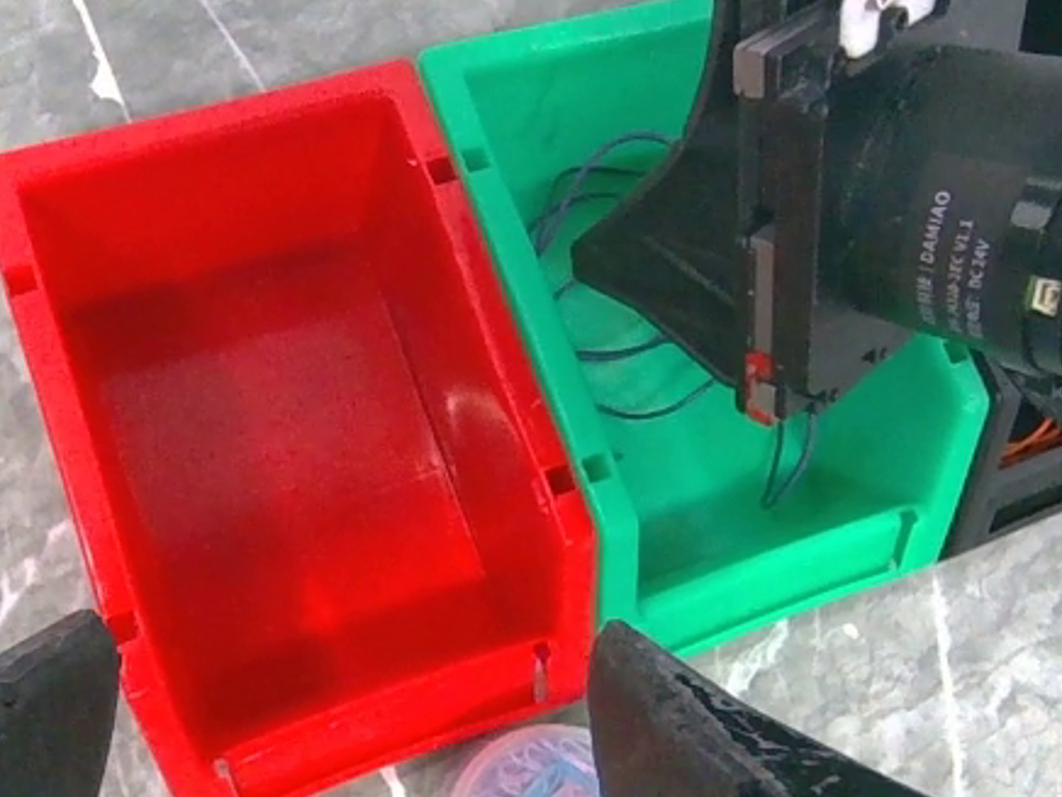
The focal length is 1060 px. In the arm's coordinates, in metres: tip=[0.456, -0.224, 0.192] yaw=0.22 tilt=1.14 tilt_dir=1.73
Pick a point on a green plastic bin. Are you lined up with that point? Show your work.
Green plastic bin: pixel (719, 564)
Spot straight below the gripper: (298, 709)
Offset right in the image ≈ 0.123 m
Offset up in the image ≈ 0.045 m
Image right, in the arm's axes = (cos(yaw), sin(yaw)) = (cos(0.22), sin(0.22)) = (0.976, 0.218)
Image up, in the arm's axes = (-sin(yaw), cos(yaw)) = (-0.218, 0.976)
Move = offset right · image right + offset up · image up = 0.123 · (0.976, 0.218) + 0.045 · (-0.218, 0.976) = (0.110, 0.071) m
New position = tip + move = (0.456, -0.224) + (0.110, 0.071) = (0.566, -0.153) m
Length of the move = √(0.110² + 0.071²) = 0.131 m
Lined up (within 0.02 m)? 0.131 ≥ 0.02, so no
